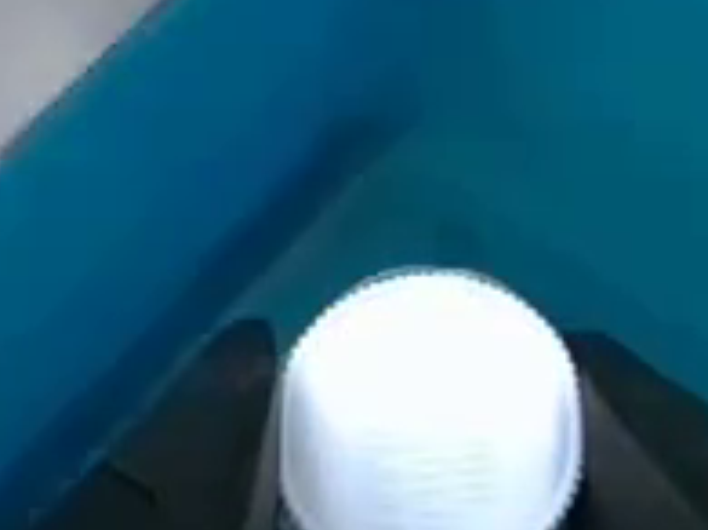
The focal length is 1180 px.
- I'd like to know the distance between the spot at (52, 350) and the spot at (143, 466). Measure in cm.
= 9.8
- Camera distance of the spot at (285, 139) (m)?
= 0.189
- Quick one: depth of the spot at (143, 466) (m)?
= 0.077
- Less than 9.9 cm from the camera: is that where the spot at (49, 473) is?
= No.
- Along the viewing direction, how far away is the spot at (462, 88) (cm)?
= 20.2
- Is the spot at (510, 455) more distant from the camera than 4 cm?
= Yes.
